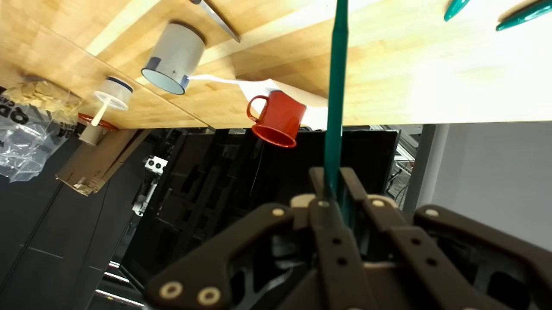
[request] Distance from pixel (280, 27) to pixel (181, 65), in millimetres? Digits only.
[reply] 165
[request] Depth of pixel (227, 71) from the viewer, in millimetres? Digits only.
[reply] 611
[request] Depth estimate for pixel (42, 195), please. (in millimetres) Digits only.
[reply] 3256
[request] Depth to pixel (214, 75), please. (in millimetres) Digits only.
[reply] 647
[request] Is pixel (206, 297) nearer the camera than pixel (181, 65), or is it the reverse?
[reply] pixel (206, 297)
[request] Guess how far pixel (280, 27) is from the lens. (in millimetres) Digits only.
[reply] 430
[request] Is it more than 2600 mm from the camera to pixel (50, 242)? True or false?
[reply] True.
